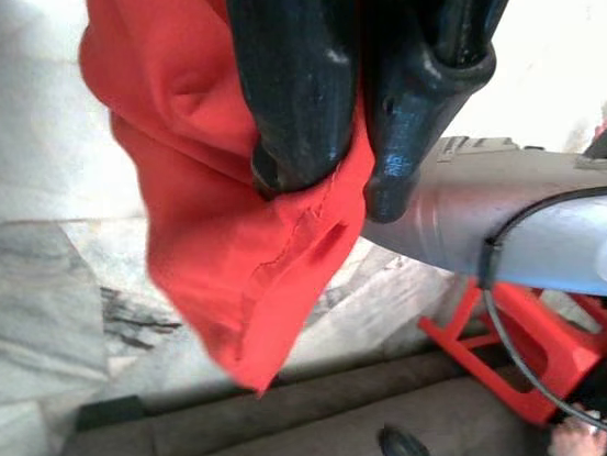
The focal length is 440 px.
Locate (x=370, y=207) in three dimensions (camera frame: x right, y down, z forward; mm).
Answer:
(12, -4, 80)

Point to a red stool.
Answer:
(534, 346)

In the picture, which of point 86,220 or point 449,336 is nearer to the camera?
point 86,220

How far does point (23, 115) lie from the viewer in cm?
66.3

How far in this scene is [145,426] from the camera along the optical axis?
0.95 meters

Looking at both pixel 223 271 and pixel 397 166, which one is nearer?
pixel 397 166

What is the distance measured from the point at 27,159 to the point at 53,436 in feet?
2.22

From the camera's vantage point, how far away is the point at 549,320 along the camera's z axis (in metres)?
1.01

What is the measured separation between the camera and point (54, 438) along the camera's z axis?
3.285 ft

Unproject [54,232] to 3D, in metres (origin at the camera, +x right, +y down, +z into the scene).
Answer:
(-0.445, 0.008, 0.778)

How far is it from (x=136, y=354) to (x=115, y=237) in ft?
1.00

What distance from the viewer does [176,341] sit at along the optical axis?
1.00 meters

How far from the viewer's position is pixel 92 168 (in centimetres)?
74.5

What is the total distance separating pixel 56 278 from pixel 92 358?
0.713ft

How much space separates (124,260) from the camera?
2.812 feet

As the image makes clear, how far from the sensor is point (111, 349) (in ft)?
3.09

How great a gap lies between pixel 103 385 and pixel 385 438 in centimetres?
92.6

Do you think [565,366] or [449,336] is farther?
[449,336]
